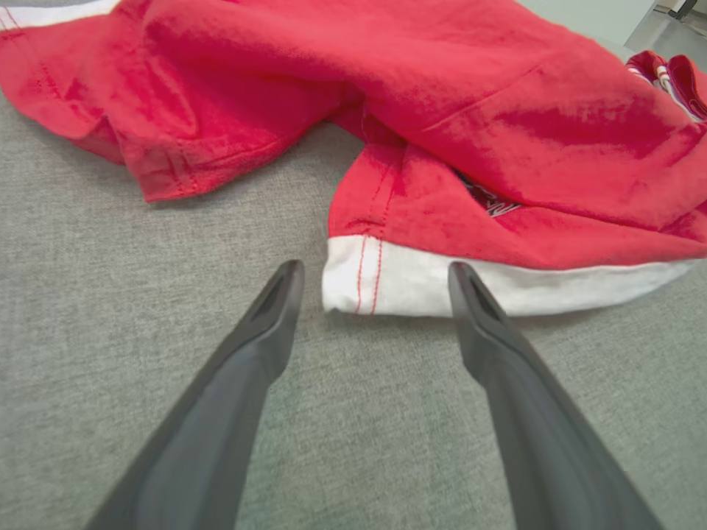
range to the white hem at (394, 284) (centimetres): 11
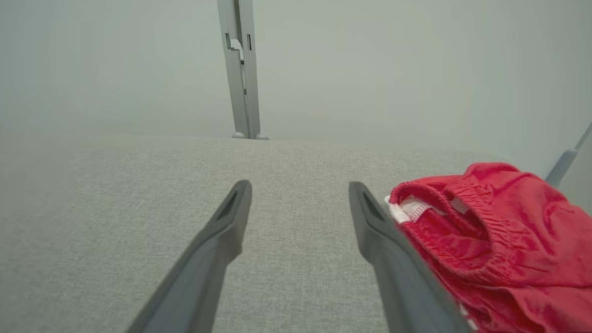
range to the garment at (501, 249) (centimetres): 16
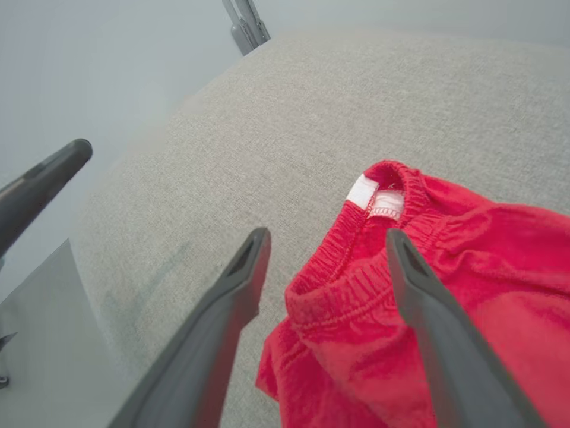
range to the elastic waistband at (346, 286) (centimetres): 13
